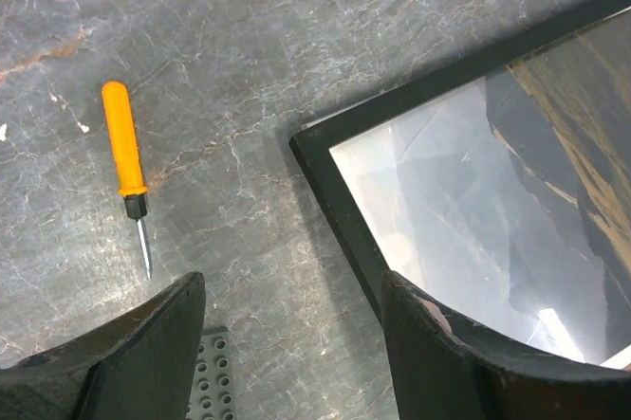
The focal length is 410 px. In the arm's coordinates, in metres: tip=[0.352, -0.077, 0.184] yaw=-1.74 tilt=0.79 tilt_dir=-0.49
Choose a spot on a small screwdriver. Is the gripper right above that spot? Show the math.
Small screwdriver: pixel (115, 94)
Where the gripper would land: (224, 223)
Offset right in the picture ≈ -0.070 m
Offset up in the picture ≈ 0.089 m
Picture right, in the arm's axes = (cos(yaw), sin(yaw)) = (cos(-1.74), sin(-1.74)) = (-0.168, -0.986)
Picture up, in the arm's axes = (-sin(yaw), cos(yaw)) = (0.986, -0.168)
Move = offset right * picture right + offset up * picture up = -0.070 * (-0.168, -0.986) + 0.089 * (0.986, -0.168) = (0.100, 0.054) m
New position = tip + move = (0.352, -0.077) + (0.100, 0.054) = (0.452, -0.023) m
Length of the move = sqrt(0.100^2 + 0.054^2) = 0.114 m
Lined up (within 0.02 m)? 0.114 >= 0.02, so no
